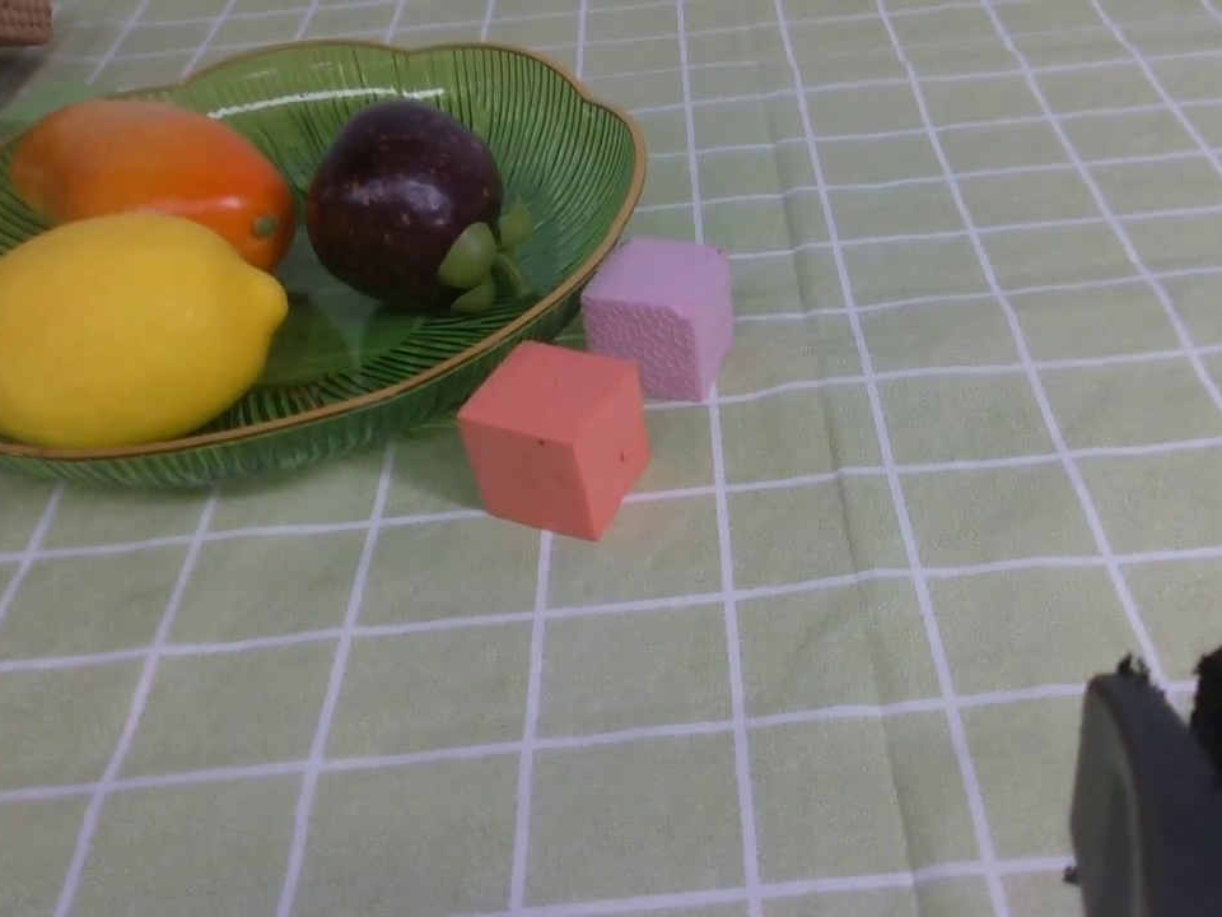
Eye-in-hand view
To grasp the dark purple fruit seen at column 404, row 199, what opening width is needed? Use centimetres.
Around 6 centimetres, I'd say.
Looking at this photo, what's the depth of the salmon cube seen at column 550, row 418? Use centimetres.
Depth: 30 centimetres.
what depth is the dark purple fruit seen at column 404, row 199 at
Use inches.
Around 14 inches.
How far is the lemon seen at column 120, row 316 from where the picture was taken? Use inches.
The lemon seen at column 120, row 316 sits about 12 inches away.
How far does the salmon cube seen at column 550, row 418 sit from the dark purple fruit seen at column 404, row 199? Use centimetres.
11 centimetres
